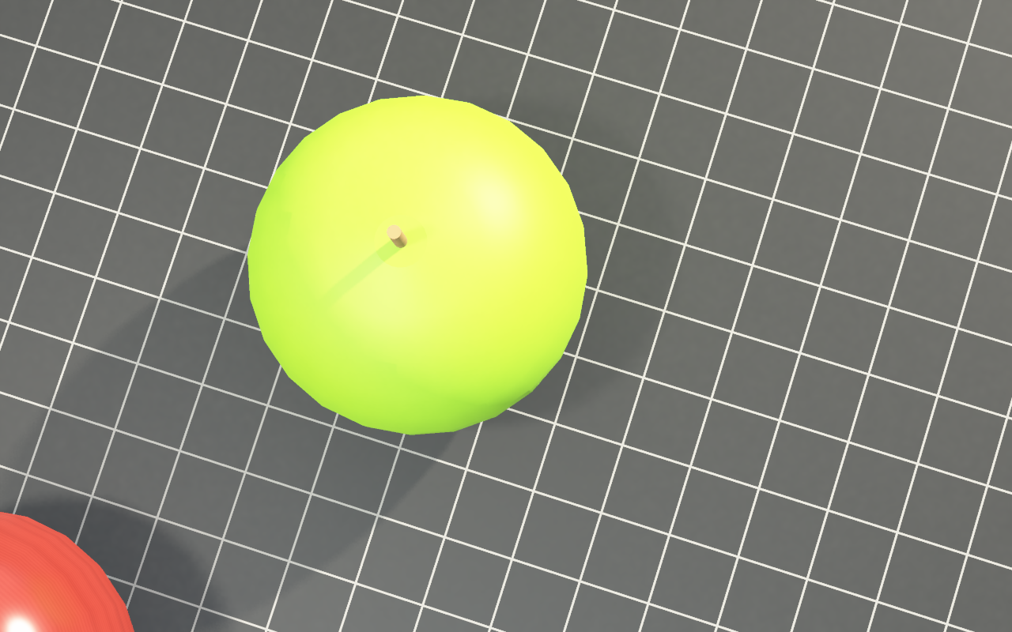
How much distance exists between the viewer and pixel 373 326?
0.30m

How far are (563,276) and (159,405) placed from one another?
0.10 meters

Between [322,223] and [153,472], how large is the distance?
0.09 m

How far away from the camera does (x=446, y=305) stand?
295 millimetres

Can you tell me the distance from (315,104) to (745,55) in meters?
0.09

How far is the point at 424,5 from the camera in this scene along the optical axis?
14.28 inches

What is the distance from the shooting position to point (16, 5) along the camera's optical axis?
1.206 ft

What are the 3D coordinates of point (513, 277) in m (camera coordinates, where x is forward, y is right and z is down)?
(0.299, 0.001, -0.007)

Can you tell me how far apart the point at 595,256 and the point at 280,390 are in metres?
0.07

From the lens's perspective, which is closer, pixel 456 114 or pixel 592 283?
pixel 456 114

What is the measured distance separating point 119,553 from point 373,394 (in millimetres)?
84

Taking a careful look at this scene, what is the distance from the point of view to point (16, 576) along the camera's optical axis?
30.2 centimetres

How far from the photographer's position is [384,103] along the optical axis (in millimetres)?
314

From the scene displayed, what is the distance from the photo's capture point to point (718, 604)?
0.34 metres

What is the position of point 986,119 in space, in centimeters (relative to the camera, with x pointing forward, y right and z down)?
(35.4, 10.3, -4.2)

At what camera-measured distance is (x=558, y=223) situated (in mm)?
308

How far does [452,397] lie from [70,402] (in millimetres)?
99

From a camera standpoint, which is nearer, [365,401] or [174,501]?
[365,401]

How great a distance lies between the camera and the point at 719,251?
1.159 feet

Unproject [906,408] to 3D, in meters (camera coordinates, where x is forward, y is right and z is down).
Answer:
(0.348, 0.084, 0.020)
